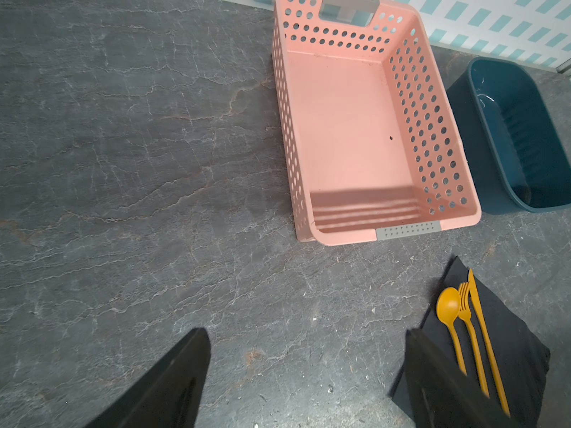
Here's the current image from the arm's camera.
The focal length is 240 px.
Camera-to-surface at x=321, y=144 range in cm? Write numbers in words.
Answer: Thirty-three centimetres
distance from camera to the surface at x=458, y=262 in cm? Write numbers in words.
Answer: Thirty-three centimetres
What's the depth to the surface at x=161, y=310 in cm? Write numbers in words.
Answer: Twenty-five centimetres
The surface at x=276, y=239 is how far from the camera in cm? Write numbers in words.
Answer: Twenty-nine centimetres
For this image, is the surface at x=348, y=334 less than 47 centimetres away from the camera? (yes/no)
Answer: Yes
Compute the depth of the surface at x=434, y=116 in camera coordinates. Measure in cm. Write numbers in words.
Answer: Thirty centimetres
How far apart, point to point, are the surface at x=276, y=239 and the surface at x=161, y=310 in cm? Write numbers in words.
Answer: Thirteen centimetres
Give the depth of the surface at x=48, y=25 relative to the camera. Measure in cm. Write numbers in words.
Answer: Twenty-nine centimetres
